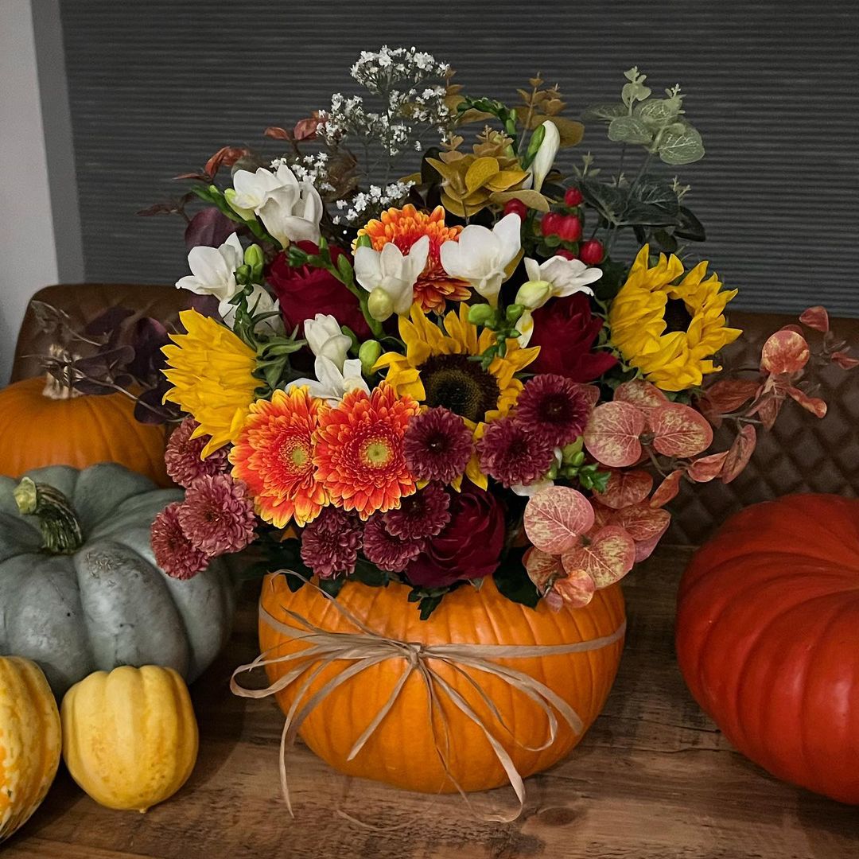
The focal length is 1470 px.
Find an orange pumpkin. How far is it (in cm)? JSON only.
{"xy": [409, 713], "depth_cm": 100.4}
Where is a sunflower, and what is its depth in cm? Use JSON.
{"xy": [457, 371], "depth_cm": 93.5}
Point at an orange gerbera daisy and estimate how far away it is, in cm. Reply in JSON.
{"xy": [281, 458], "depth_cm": 91.9}
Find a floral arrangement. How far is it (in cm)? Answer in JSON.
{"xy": [457, 346], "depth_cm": 93.7}
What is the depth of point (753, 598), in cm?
106.1
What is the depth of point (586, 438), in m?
0.93
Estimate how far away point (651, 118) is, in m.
0.99
